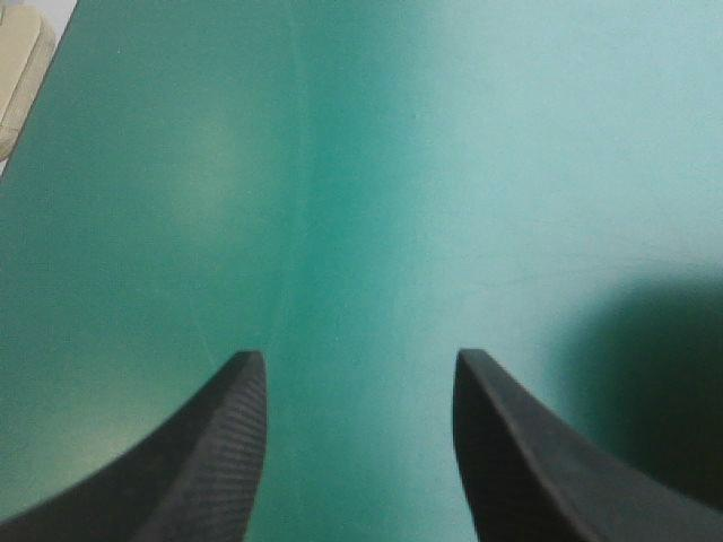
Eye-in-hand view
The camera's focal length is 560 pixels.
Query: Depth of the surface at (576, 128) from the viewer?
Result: Somewhere near 36 cm.
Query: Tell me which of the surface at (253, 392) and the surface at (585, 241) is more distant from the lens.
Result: Farther: the surface at (585, 241)
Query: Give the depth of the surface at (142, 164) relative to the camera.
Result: Approximately 36 cm.
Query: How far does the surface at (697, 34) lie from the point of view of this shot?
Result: About 39 cm from the camera.
